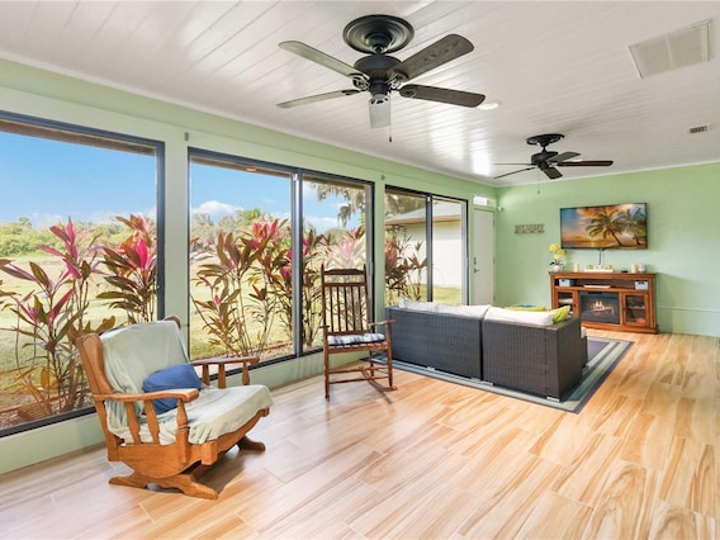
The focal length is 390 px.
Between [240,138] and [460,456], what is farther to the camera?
[240,138]

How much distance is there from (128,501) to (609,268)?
7.00 meters

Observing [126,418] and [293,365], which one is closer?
[126,418]

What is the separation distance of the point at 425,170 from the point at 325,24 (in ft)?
12.7

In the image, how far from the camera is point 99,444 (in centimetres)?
285

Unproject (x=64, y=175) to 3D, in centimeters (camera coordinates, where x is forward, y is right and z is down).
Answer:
(282, -208, -67)

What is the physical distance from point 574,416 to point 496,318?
3.41ft

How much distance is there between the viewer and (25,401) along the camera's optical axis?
268 cm

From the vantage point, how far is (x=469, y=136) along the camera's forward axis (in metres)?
4.29

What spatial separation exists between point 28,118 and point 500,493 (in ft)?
12.2

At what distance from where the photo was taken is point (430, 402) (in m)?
3.40

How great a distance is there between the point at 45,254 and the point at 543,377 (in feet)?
13.0

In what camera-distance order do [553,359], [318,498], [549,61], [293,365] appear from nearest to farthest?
[318,498] → [549,61] → [553,359] → [293,365]

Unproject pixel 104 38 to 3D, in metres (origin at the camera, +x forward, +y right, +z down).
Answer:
(2.35, -1.50, -1.37)

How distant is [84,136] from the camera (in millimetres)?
2888

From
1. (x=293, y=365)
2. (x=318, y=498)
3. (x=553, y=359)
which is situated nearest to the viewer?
(x=318, y=498)

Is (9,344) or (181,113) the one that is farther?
(181,113)

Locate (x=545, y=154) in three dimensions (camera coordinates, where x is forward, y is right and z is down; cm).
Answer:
(433, 213, -133)

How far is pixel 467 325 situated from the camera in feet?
12.7

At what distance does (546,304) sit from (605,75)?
16.8 feet

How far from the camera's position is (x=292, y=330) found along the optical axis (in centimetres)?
416

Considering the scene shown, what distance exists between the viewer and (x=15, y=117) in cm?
258

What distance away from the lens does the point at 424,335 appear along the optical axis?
4308 mm
